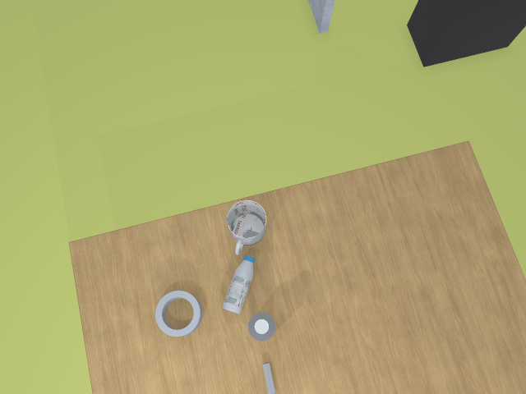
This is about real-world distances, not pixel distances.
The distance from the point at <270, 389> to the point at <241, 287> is 24.7 centimeters.
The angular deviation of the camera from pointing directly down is 16°.
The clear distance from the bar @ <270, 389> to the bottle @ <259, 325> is 5.4 centimeters.
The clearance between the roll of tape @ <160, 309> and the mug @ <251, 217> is 14.4 centimeters.
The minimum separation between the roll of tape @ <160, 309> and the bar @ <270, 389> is 18.1 centimeters.
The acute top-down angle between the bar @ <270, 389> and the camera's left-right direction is 78°.
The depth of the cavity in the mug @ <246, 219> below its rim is 12.1 centimeters.
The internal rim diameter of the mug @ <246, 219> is 9.0 centimeters.
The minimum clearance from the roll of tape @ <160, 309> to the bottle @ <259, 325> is 11.9 centimeters.
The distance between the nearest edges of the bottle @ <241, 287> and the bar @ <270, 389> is 12.9 centimeters.
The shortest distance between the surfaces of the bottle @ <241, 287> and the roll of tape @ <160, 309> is 5.1 centimeters.
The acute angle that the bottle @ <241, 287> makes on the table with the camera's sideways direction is 71°.
